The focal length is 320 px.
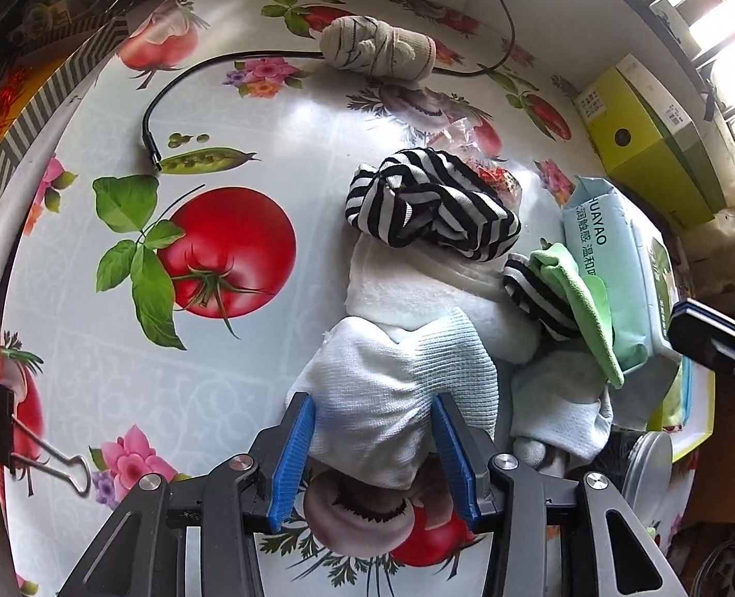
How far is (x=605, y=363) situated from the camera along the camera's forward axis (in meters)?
0.12

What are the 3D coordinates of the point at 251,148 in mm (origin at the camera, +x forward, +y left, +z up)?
(154, 63, 83)

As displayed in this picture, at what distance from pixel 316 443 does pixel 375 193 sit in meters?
0.10

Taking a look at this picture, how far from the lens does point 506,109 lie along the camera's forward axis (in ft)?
0.79

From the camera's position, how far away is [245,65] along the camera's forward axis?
0.552 ft

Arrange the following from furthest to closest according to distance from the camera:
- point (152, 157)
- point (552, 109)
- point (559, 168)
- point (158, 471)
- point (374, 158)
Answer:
1. point (552, 109)
2. point (559, 168)
3. point (374, 158)
4. point (152, 157)
5. point (158, 471)

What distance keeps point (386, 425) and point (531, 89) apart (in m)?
0.39

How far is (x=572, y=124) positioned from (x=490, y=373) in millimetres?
362

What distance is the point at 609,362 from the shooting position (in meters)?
0.12

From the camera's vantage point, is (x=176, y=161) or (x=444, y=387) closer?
(x=444, y=387)

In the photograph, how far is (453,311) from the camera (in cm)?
13.2

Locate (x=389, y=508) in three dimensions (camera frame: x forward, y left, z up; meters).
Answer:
(0.127, -0.010, -0.099)

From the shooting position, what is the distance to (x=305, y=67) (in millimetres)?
182

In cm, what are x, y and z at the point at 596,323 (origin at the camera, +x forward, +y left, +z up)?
(11.4, -10.1, -0.9)

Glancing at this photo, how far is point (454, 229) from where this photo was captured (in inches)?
5.30

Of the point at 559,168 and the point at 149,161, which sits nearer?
the point at 149,161

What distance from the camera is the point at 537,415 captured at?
129 millimetres

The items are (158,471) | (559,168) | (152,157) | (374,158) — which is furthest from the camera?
(559,168)

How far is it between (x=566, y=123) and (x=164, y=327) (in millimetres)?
428

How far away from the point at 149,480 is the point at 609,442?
0.24 meters

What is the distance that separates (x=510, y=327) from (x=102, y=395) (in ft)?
0.65

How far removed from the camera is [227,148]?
14.9cm
